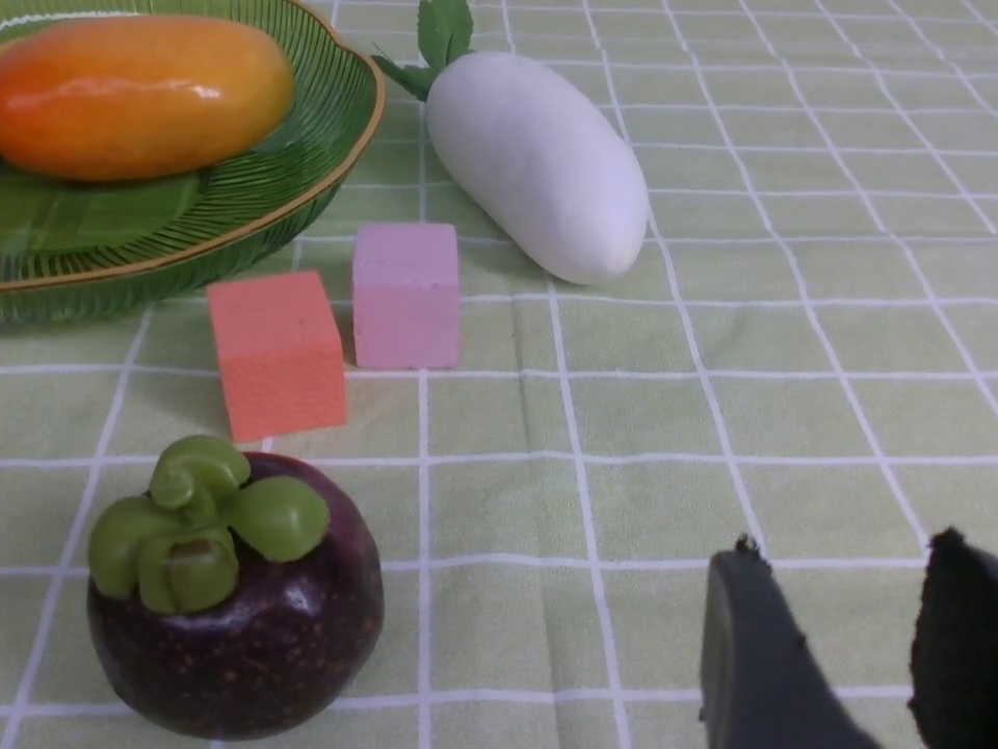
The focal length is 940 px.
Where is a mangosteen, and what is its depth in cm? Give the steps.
Location: (233, 554)
Endpoints: (131, 496), (336, 698)
Size in the image = sqrt((336 - 131)^2 + (698 - 496)^2) = 288 px
Real size: about 6.3 cm
Depth = focal length * real size / size in the image = 940 * 6.3 / 288 = 20.6 cm
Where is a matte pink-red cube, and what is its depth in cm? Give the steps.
Location: (403, 263)
Endpoints: (405, 224), (408, 369)
Size in the image = sqrt((408 - 405)^2 + (369 - 224)^2) = 145 px
Real size: about 4.8 cm
Depth = focal length * real size / size in the image = 940 * 4.8 / 145 = 31.1 cm
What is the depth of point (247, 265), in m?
0.33
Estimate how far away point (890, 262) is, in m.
0.37
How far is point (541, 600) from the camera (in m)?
0.25
